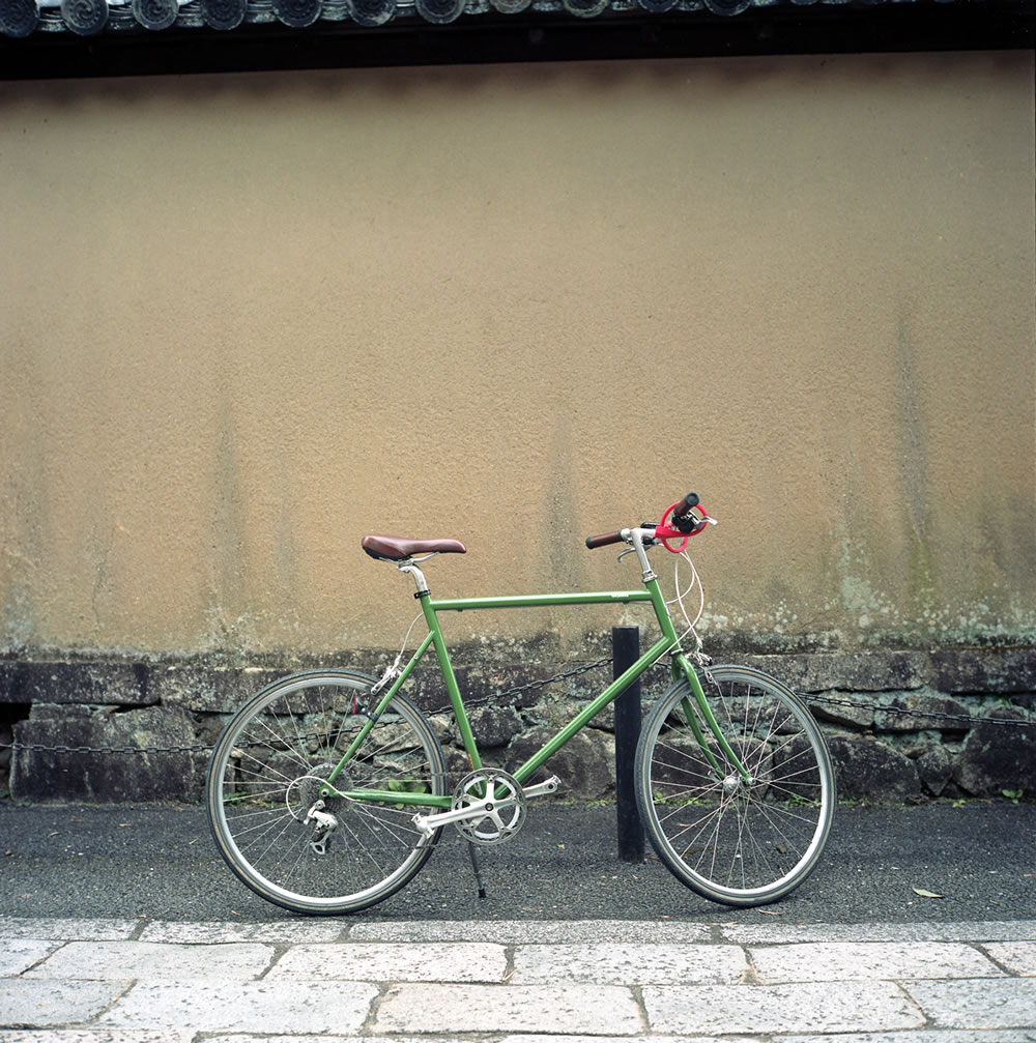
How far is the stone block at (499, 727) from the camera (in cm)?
504.3
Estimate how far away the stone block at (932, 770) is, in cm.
502.0
